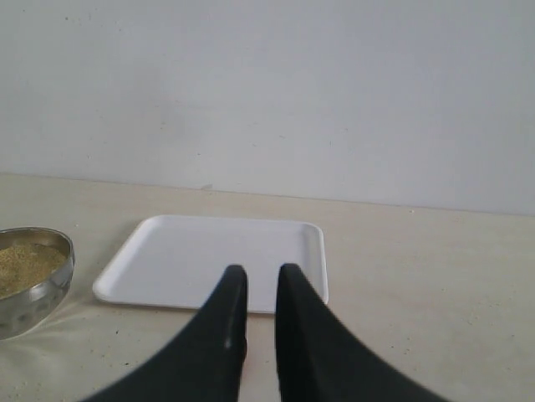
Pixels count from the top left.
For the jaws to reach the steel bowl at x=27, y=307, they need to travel 21.1 cm left, 16.2 cm down and 21.1 cm forward.
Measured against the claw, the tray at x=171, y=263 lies left.
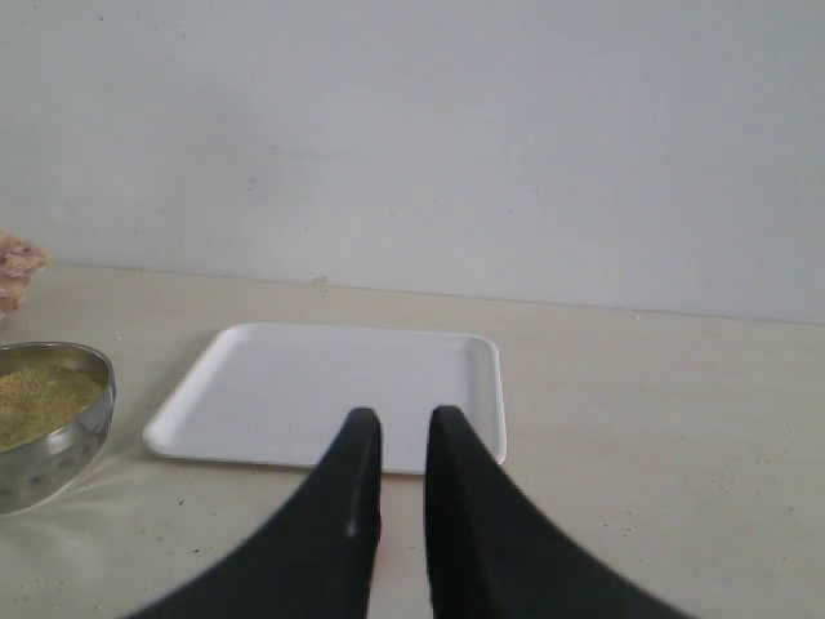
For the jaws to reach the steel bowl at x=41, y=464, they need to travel 21.0 cm left, 15.6 cm down and 21.3 cm forward.
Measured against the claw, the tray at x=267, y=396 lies left.
